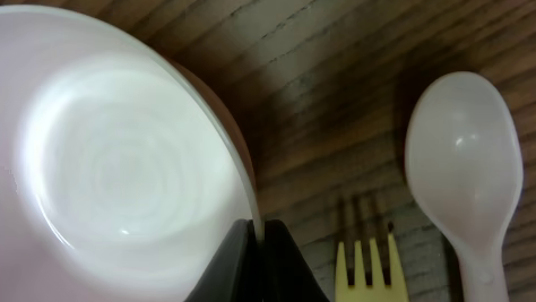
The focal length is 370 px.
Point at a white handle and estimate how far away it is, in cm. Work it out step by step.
Position in the image: (482, 279)
Opposite edges: (463, 286), (505, 281)
Span in pixels = sqrt((505 - 463)^2 + (286 - 281)^2) = 42 px
Actual span: about 1.3 cm
Distance = focal length * actual span / span in pixels = 370 * 1.3 / 42 = 11.5 cm
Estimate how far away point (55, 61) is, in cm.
12.6
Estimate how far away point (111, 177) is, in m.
0.141
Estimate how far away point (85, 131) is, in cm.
13.8
